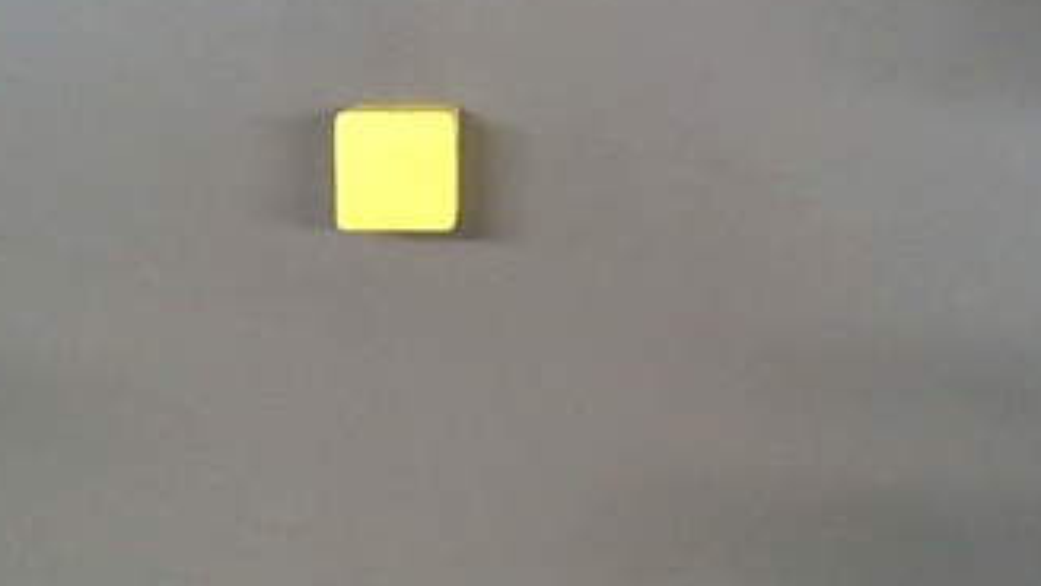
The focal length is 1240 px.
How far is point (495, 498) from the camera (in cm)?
57.8
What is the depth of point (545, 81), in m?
0.55
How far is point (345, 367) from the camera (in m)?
0.57
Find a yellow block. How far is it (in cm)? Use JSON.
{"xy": [396, 148], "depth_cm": 51.0}
